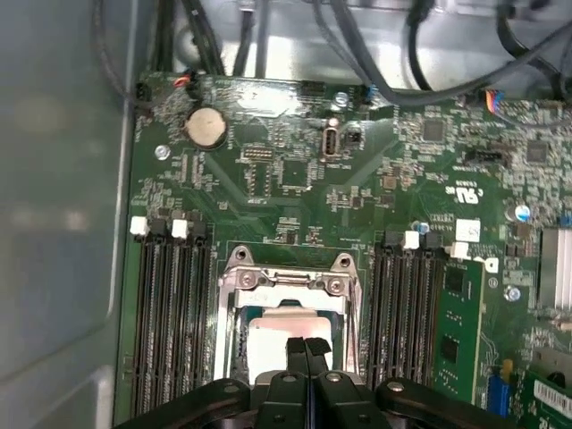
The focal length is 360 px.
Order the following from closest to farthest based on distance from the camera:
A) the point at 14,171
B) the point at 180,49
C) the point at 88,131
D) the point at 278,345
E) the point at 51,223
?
the point at 14,171 < the point at 51,223 < the point at 88,131 < the point at 278,345 < the point at 180,49

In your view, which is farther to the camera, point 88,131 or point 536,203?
point 536,203

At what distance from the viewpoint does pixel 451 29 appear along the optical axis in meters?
0.208

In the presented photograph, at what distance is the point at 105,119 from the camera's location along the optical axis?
0.544 feet

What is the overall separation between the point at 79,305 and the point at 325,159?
13.8 centimetres

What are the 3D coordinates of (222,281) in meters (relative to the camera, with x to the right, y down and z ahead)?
(-0.032, 0.033, 0.187)

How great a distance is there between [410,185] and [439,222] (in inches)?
1.01

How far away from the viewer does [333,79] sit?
20.7cm

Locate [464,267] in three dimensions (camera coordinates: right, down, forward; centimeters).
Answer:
(8.6, 2.4, 16.9)

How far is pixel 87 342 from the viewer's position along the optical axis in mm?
162

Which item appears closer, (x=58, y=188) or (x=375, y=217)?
(x=58, y=188)

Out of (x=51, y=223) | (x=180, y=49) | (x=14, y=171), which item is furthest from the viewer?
(x=180, y=49)

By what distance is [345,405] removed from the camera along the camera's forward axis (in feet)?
0.306

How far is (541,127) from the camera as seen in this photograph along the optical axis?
0.631ft

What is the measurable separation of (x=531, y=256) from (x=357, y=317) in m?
0.101

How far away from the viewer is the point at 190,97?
0.623 feet

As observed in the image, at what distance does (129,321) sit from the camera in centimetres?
18.9

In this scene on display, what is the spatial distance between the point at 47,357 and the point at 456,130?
0.220 meters

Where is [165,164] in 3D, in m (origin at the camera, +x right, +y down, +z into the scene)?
(-0.064, -0.029, 0.192)

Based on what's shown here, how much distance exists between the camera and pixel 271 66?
0.207 m

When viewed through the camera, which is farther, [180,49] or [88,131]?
[180,49]

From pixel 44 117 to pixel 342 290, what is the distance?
0.488ft

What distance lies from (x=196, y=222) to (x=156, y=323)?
0.061m
